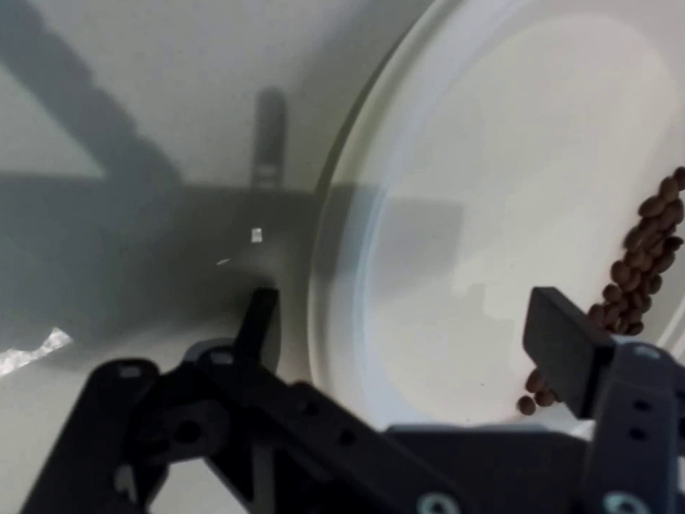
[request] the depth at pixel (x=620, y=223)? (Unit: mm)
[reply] 236 millimetres.
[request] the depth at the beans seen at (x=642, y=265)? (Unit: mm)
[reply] 250 millimetres.
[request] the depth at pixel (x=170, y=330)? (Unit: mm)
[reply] 145 millimetres.
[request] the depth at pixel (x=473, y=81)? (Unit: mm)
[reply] 169 millimetres.
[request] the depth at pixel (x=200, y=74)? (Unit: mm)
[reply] 128 millimetres.
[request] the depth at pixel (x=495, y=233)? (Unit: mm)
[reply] 198 millimetres.
